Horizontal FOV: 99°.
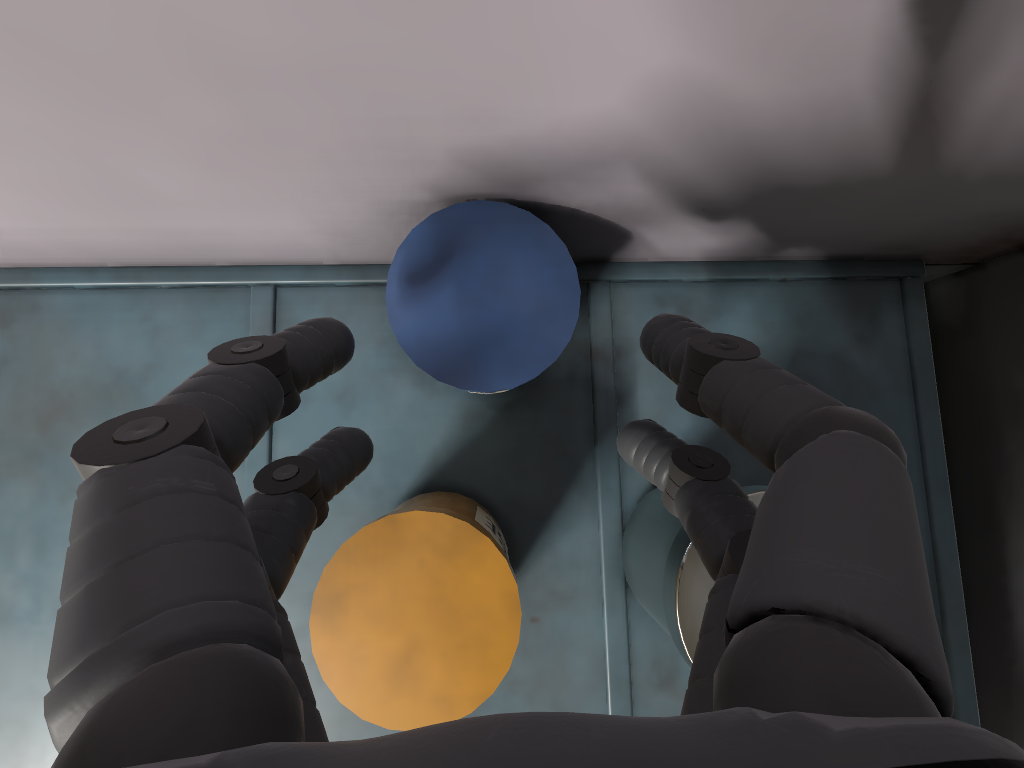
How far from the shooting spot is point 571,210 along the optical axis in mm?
170

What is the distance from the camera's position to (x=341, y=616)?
14.2 centimetres

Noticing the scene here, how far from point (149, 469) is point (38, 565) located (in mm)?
220

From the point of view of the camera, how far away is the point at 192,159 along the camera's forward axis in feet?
0.434

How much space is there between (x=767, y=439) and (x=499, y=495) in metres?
0.143

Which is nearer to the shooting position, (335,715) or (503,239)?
(503,239)

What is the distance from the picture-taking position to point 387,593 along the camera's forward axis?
14.3cm

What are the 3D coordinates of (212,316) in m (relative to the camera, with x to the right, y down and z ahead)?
(-0.143, -0.032, 0.211)

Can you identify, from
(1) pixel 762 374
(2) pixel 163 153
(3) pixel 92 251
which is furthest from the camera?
(3) pixel 92 251

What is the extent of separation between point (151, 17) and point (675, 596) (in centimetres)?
19.8

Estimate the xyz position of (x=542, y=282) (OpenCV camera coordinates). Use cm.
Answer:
(1.1, -3.6, 15.5)

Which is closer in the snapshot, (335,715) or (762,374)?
(762,374)

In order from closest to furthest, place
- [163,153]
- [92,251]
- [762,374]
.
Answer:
[762,374], [163,153], [92,251]

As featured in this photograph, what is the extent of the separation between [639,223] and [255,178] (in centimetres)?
14.1

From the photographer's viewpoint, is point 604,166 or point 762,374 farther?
point 604,166

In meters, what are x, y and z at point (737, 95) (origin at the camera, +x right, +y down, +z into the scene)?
(0.058, -0.074, 0.113)

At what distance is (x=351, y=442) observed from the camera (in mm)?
134

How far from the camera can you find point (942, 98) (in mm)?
116

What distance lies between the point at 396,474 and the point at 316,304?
0.299 ft

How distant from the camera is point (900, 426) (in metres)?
0.221

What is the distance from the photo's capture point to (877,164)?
145 mm

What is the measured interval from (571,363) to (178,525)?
0.590 ft

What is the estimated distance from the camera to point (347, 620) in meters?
0.141
